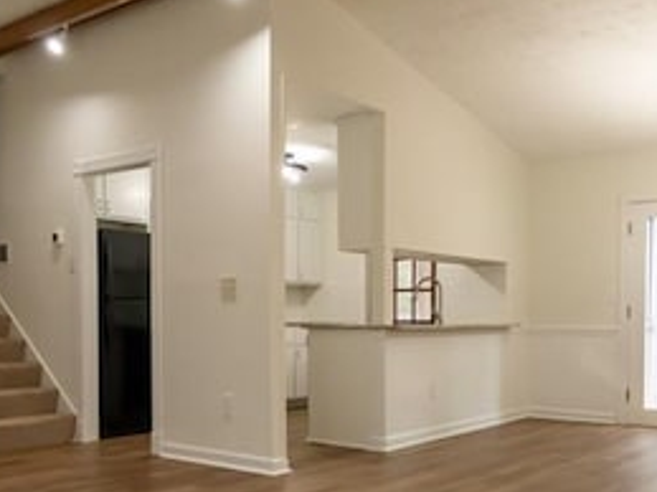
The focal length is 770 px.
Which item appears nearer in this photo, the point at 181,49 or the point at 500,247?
the point at 181,49

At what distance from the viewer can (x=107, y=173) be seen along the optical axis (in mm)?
6220

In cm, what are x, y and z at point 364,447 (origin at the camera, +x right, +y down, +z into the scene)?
(27, 155, 575)

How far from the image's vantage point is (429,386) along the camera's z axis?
20.6 feet

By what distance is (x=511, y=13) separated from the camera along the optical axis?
5402 millimetres

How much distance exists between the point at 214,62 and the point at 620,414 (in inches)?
194

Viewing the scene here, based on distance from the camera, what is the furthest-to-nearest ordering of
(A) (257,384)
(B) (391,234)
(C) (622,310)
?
(C) (622,310) → (B) (391,234) → (A) (257,384)

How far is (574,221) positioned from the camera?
7.71m

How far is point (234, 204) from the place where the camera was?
510cm

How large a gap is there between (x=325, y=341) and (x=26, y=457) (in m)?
2.37

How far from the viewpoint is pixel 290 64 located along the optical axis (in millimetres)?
5155

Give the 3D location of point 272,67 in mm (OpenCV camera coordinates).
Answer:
(-344, -1087, 4987)

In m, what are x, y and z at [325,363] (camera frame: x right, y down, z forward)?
(-0.02, 0.95, 6.08)

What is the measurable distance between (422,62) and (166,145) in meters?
2.10

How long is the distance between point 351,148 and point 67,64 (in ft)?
7.75

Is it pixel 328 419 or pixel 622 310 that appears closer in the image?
pixel 328 419

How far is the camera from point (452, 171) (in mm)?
6748

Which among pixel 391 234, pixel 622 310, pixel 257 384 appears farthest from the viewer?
pixel 622 310

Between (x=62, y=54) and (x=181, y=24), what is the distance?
1404mm

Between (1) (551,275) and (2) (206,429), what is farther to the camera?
(1) (551,275)

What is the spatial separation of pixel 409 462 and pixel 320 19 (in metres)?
3.07

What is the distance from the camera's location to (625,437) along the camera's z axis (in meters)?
6.36

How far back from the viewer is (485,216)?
7210mm
